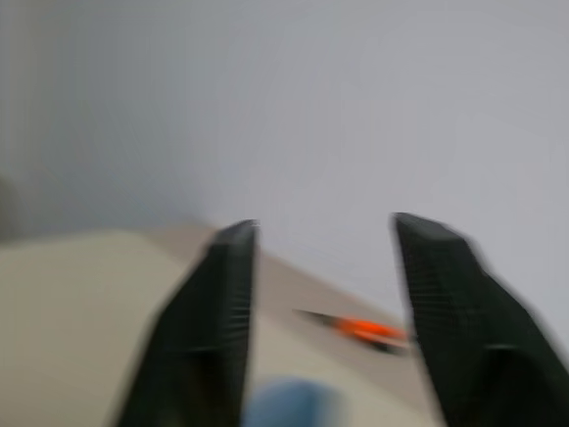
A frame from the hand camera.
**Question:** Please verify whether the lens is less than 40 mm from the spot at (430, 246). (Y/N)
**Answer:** N

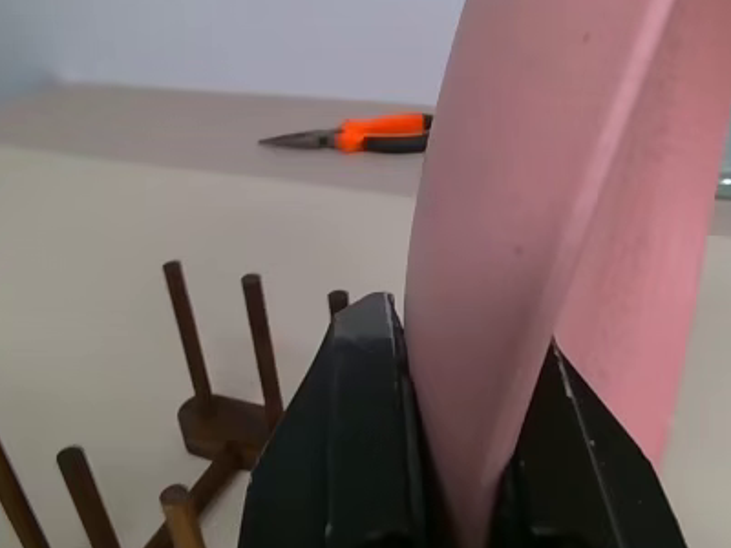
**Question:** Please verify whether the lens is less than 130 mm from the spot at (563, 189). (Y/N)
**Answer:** Y

